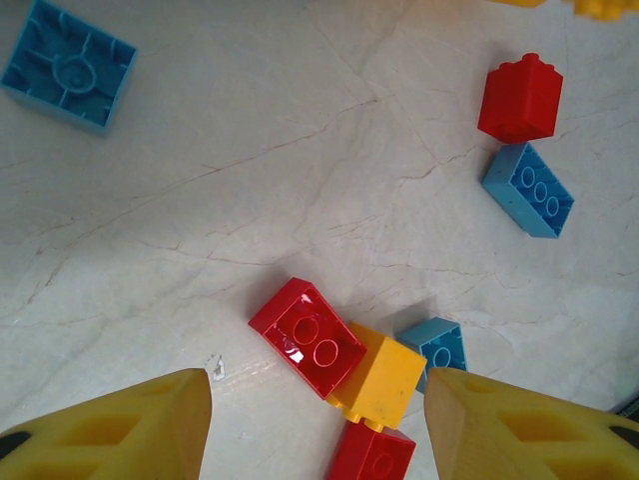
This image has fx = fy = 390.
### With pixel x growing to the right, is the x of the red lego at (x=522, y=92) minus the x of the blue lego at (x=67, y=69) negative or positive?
Positive.

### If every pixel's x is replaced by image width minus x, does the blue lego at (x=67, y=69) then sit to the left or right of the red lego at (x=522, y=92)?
Right.

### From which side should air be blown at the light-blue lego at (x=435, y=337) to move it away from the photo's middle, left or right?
Left.

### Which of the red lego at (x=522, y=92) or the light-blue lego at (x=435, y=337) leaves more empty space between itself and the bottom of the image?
The red lego.

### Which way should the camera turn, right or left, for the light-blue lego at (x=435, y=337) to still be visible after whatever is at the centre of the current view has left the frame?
Right.

